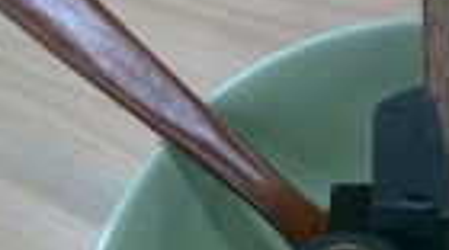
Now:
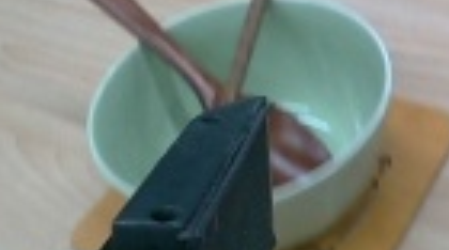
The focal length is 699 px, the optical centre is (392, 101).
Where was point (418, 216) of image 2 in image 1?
out of view
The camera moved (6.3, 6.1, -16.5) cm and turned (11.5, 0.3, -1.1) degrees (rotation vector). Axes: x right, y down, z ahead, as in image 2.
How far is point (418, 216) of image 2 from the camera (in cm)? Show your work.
Same point in image 1: out of view, so can't triangulate
Depth by eye ≈ 30.9 cm
